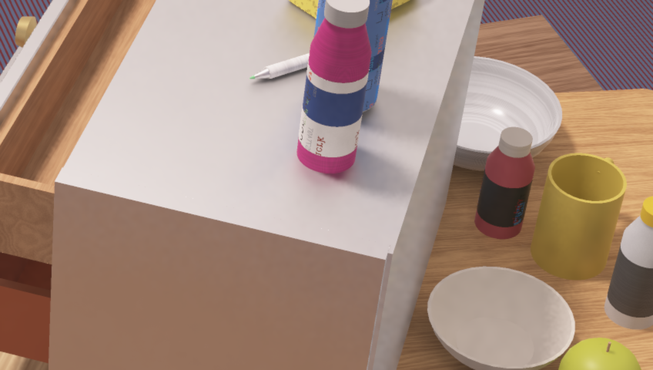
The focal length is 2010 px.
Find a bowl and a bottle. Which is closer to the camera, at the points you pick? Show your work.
Bowl: at (500, 319), depth ≈ 181.8 cm
Bottle: at (335, 88), depth ≈ 139.5 cm
Comparison: 139.5 < 181.8
Closer to the camera: bottle
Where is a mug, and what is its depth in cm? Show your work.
Pixel: (577, 216)
Edges: (564, 278), (592, 155)
Size in pixels = √((592 − 564)² + (278 − 155)²) = 126 px
Actual size ≈ 11.8 cm
Distance = focal length × actual size ÷ size in pixels = 2010 × 11.8 ÷ 126 = 188.2 cm
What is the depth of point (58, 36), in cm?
159.4
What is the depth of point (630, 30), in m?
3.906
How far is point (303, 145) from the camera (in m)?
1.438
